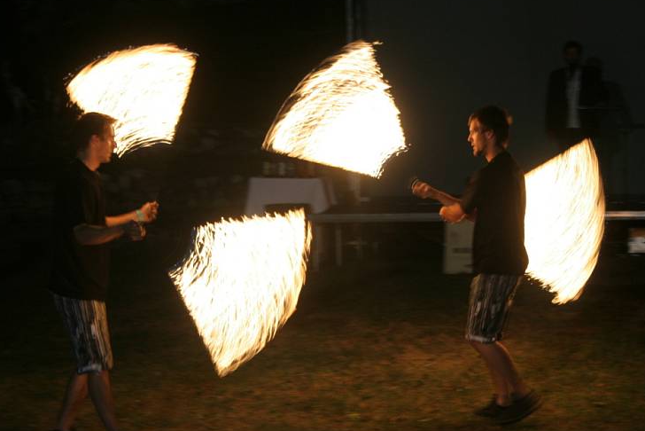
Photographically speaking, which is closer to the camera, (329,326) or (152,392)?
(152,392)

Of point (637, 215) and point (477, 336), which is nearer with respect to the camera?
point (477, 336)

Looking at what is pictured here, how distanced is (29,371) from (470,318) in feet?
11.1

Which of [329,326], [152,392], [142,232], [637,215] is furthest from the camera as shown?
[637,215]

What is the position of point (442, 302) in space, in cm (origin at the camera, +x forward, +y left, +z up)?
(860, -116, -84)

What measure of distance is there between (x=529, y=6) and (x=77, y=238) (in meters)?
8.17

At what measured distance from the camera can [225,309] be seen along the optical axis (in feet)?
20.7

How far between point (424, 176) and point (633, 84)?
278 cm

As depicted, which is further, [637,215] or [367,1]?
[367,1]

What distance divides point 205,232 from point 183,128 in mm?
6103

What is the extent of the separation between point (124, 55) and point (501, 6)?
7183mm

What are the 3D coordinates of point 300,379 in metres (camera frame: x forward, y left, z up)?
(6.10, 0.15, -1.12)

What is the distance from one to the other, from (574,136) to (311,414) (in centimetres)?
608

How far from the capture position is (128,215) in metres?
4.68

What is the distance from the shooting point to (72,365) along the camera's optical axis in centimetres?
662

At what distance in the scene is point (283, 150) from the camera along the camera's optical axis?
6821mm

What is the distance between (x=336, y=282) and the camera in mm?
9801

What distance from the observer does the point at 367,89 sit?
22.0ft

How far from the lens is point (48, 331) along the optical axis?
7.84 metres

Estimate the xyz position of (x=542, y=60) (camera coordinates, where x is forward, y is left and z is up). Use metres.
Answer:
(11.07, -2.74, 1.93)

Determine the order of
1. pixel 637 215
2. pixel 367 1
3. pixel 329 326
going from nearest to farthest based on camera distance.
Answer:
pixel 329 326
pixel 637 215
pixel 367 1

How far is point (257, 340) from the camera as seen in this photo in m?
7.01

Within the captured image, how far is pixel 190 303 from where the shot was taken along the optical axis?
748cm
